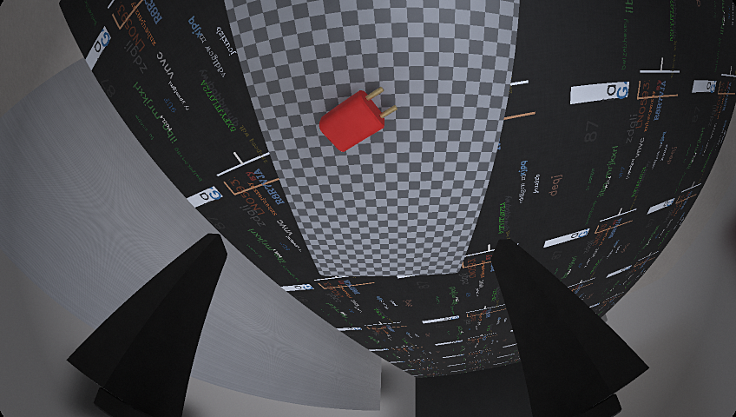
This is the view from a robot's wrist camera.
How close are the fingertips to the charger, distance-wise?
about 0.130 m

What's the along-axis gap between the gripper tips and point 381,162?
about 0.165 m

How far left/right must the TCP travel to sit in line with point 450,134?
right 0.081 m

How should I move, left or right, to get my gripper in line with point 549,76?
right

